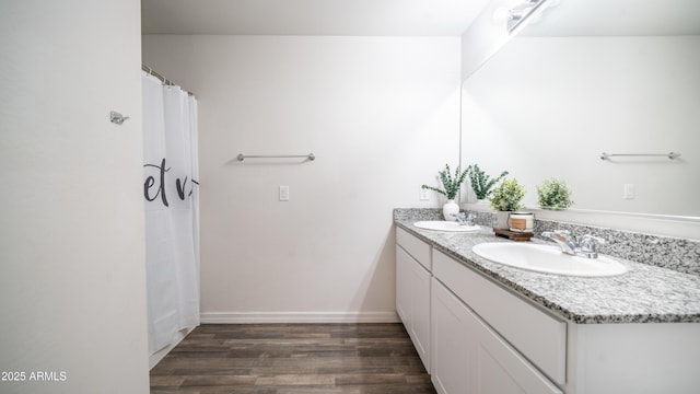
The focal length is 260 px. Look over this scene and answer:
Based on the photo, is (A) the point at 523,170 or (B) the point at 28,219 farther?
(A) the point at 523,170

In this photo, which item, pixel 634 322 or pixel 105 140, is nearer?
pixel 634 322

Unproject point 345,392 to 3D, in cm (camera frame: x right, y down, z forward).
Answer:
(-3, 102, 134)

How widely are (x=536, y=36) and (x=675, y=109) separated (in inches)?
31.4

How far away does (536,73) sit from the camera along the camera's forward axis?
1328mm

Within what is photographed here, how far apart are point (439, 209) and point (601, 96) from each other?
1235mm

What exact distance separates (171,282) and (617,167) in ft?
7.67

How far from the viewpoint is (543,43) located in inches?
50.8

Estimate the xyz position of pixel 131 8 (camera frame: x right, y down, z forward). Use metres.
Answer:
(-0.88, -0.76, 1.03)

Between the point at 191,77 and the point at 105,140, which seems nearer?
the point at 105,140

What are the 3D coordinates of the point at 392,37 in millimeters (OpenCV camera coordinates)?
(335, -1267, 2043)

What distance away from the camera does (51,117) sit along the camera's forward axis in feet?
2.48

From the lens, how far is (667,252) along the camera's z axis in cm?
79

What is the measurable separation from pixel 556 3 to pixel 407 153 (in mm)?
1151

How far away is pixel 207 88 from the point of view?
2.03 m

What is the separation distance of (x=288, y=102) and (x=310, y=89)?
20 centimetres

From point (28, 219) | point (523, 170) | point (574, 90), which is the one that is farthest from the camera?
point (523, 170)

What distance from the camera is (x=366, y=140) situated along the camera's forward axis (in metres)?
2.07

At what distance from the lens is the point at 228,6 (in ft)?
5.61

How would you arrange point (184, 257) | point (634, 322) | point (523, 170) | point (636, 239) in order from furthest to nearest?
1. point (184, 257)
2. point (523, 170)
3. point (636, 239)
4. point (634, 322)

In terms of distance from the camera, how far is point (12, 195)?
0.67 metres

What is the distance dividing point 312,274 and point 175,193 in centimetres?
114

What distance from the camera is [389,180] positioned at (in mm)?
2082
